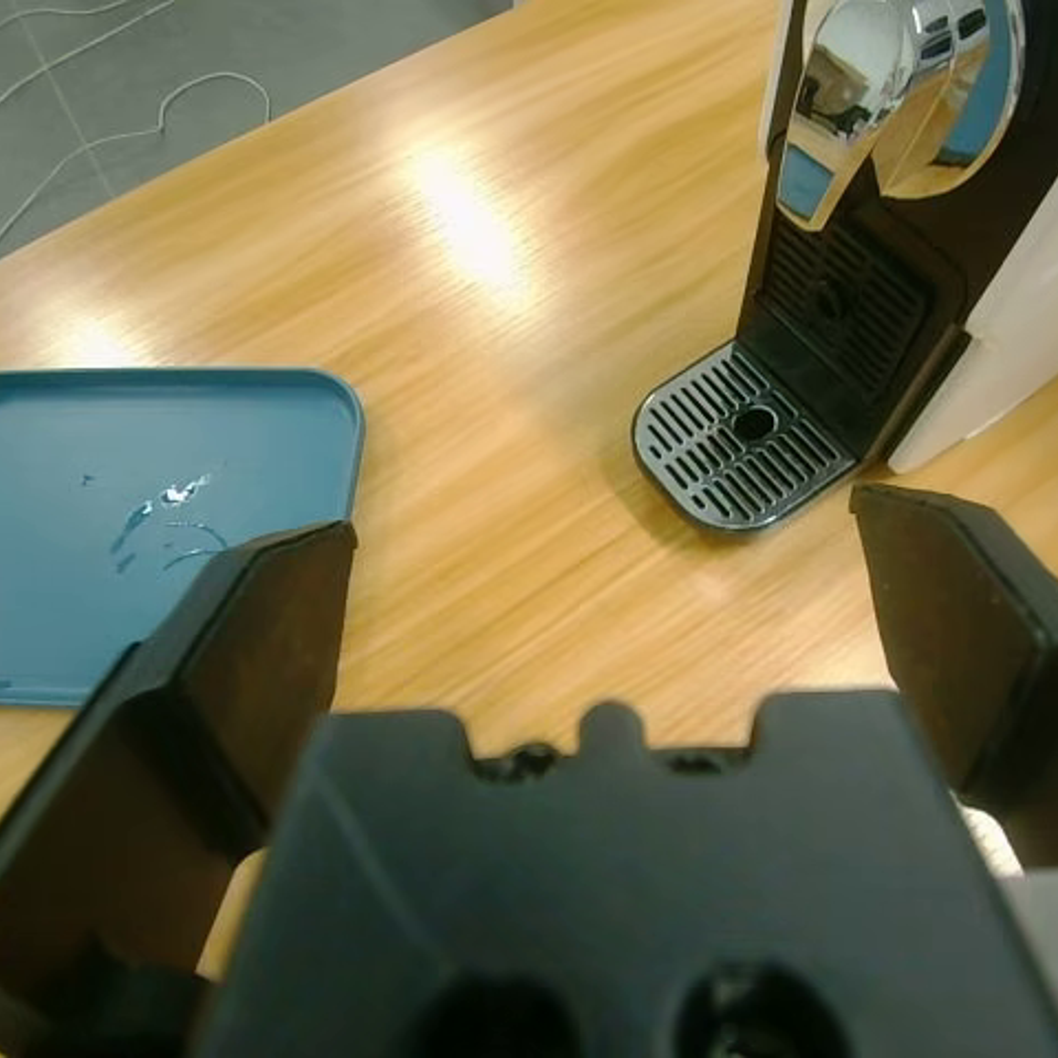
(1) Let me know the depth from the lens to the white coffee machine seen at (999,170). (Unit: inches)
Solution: ~6.3 in.
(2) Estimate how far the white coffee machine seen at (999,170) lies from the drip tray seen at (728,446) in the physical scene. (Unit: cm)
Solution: ~14.0 cm.
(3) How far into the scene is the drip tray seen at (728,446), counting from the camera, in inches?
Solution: ~11.3 in.
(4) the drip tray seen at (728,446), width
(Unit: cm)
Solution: ~8.1 cm.
